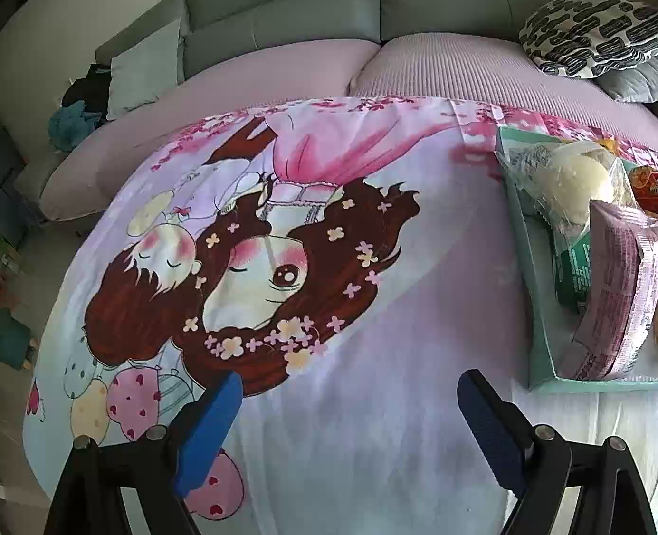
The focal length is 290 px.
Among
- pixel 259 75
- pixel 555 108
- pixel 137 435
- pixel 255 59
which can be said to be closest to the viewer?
pixel 137 435

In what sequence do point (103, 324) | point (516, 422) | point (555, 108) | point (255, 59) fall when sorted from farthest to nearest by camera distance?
point (255, 59) > point (555, 108) > point (103, 324) > point (516, 422)

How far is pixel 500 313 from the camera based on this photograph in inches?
5.93

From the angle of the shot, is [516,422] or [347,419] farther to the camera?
[347,419]

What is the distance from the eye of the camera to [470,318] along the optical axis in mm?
154

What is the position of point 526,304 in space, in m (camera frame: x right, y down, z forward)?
(0.121, 0.020, 0.149)

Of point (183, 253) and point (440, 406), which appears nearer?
point (440, 406)

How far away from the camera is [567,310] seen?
0.447 ft

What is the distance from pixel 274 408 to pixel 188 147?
369 millimetres

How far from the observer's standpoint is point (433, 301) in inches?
6.53

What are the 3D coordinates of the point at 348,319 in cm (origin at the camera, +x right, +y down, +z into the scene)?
(1.2, 3.1, 17.2)

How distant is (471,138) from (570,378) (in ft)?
0.795

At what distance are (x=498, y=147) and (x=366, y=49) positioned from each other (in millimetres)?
682

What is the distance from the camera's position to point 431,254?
0.606ft

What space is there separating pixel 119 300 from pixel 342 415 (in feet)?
0.729

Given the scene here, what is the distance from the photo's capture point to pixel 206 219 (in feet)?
0.819

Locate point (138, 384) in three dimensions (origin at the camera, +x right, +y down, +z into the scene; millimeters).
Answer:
(-145, 83, 172)

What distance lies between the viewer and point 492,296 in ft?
0.519

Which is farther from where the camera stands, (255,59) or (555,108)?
(255,59)

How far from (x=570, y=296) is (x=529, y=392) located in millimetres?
61

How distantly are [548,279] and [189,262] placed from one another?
0.273 m

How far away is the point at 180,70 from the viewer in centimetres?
87.3

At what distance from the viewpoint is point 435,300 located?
0.545 feet
